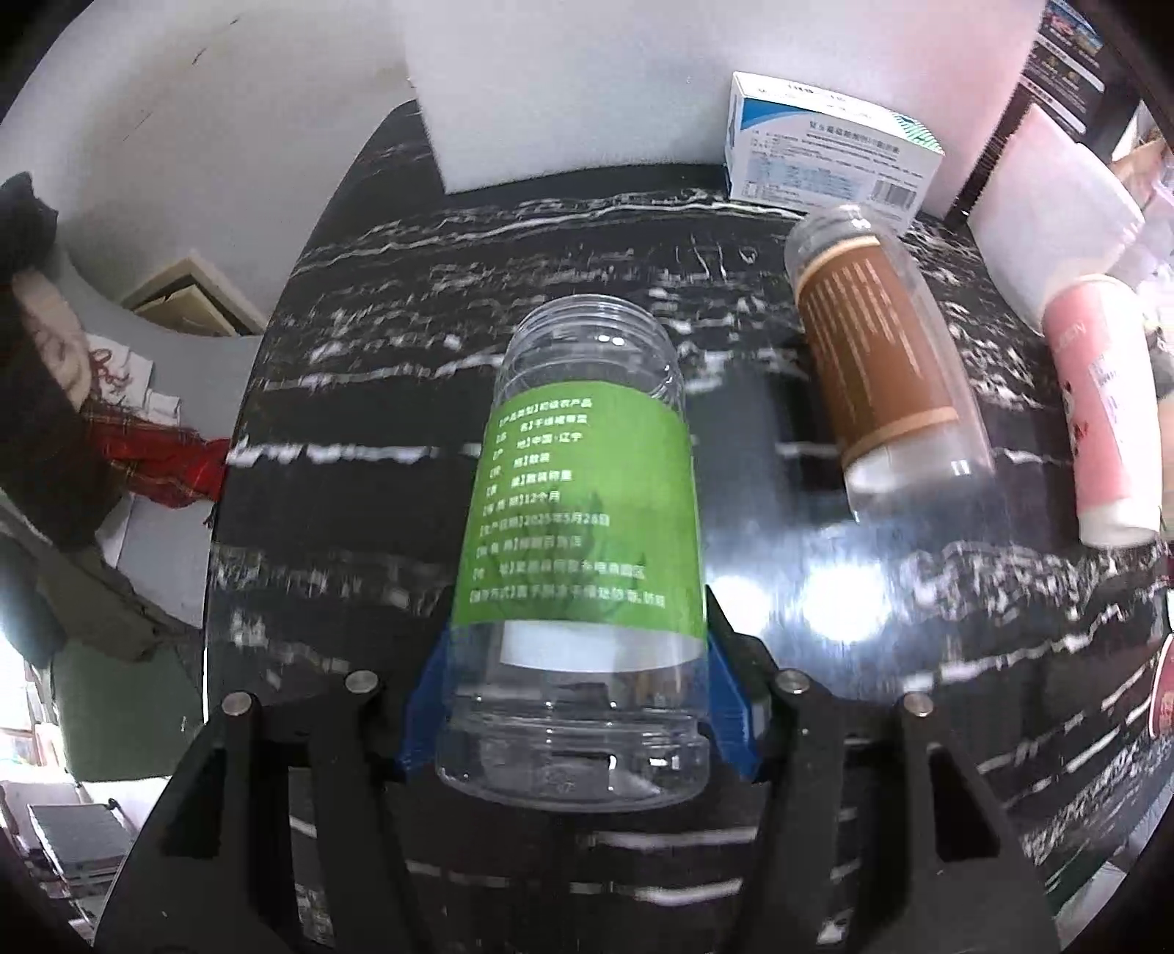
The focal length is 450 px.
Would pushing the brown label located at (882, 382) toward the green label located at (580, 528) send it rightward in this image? no
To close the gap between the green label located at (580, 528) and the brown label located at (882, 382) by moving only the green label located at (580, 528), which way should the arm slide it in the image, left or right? right
